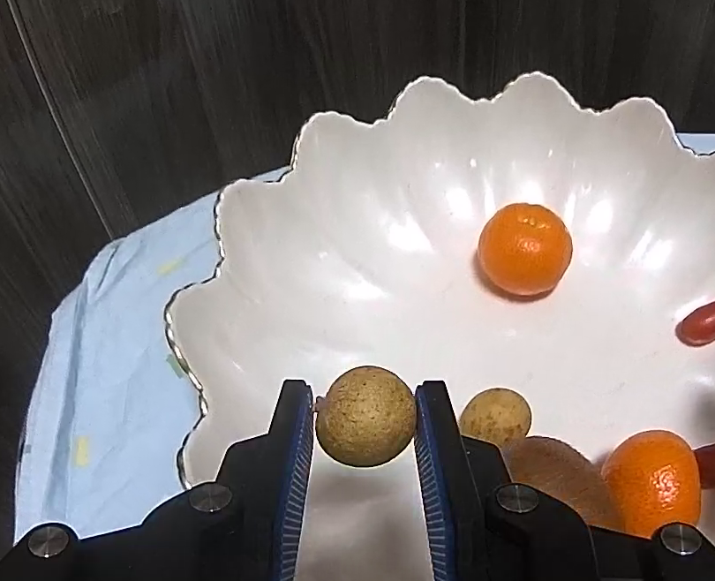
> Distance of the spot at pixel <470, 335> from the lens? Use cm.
24.7 centimetres.
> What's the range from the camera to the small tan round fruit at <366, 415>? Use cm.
10.9 centimetres.
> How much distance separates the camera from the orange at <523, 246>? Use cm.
23.4 centimetres.
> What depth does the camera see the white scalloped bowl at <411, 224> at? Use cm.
27.1 centimetres.
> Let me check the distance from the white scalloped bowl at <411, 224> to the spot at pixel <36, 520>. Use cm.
22.9 centimetres.
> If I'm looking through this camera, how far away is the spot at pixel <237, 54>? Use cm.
37.9 centimetres.
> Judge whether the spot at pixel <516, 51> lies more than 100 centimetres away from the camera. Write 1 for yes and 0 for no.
0
